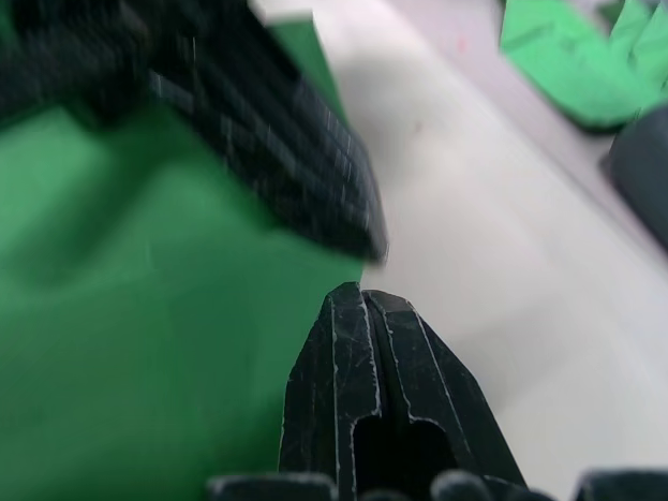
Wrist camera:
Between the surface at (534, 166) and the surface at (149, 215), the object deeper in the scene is the surface at (534, 166).
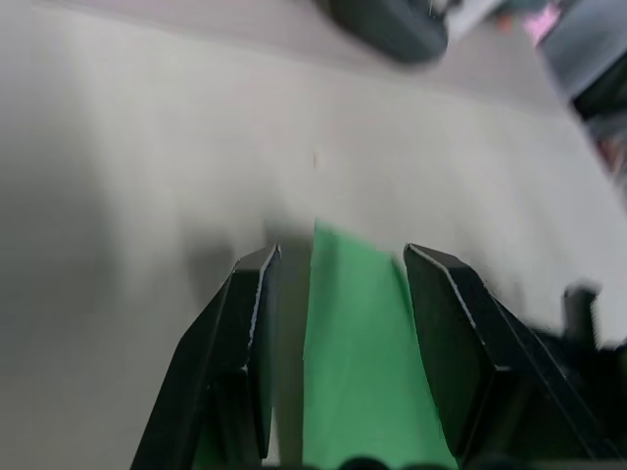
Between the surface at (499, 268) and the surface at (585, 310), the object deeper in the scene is the surface at (499, 268).
